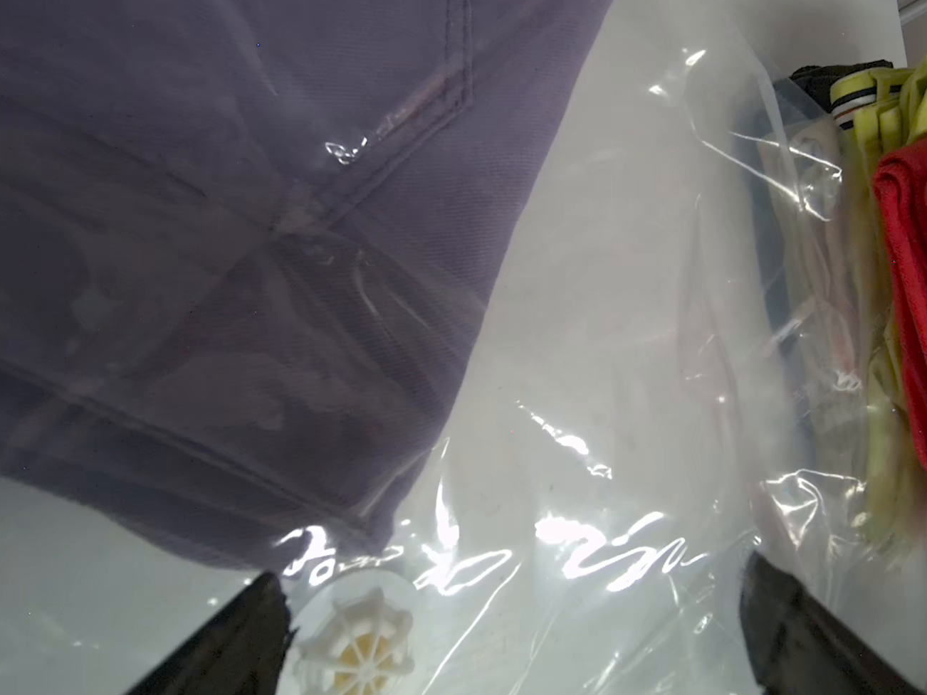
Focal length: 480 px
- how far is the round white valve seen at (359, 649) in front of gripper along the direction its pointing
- 0.043 metres
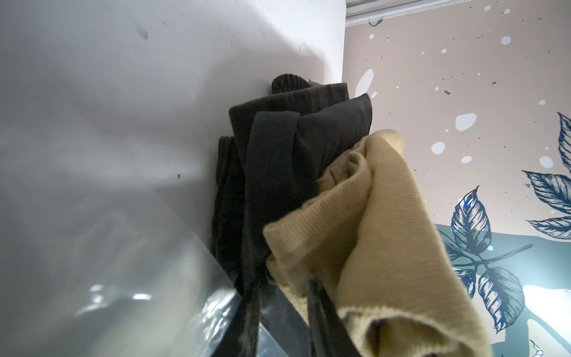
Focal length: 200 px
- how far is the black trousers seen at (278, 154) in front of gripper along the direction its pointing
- 0.014 metres
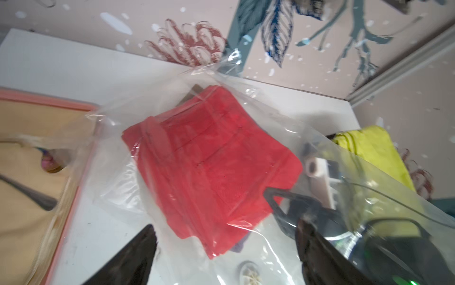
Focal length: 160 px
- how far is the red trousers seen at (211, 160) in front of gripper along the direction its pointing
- 0.164 metres
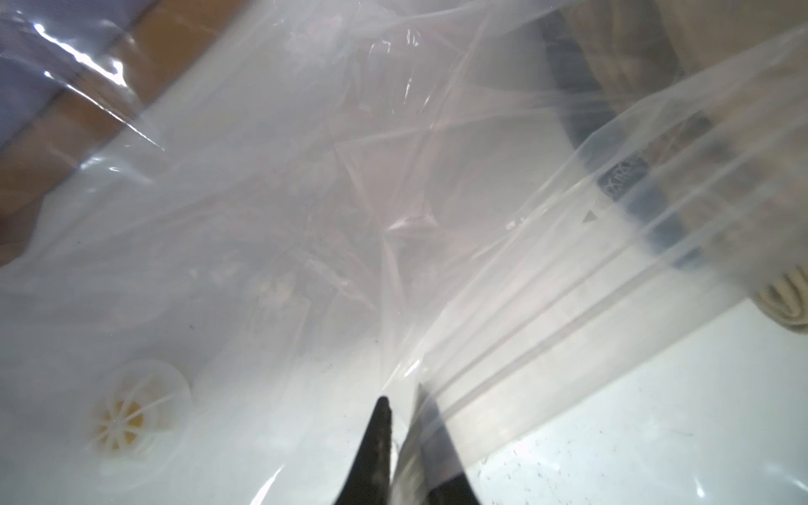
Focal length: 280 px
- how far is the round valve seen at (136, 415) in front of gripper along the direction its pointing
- 0.034 metres
